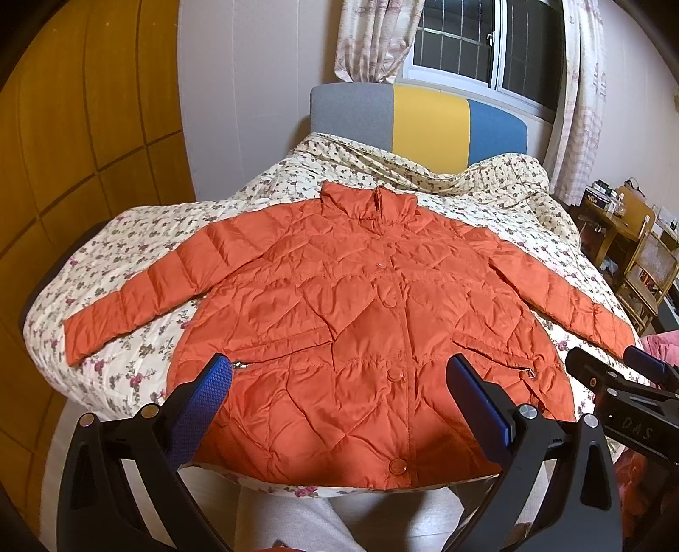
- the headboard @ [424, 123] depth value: 39.5 in
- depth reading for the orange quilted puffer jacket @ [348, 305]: 12.9 in
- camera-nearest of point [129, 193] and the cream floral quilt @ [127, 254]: the cream floral quilt @ [127, 254]
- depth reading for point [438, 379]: 9.8 in
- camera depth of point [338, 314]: 12.6 in
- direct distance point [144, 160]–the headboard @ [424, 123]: 59.9 in
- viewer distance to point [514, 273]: 16.5 in
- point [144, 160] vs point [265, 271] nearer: point [265, 271]
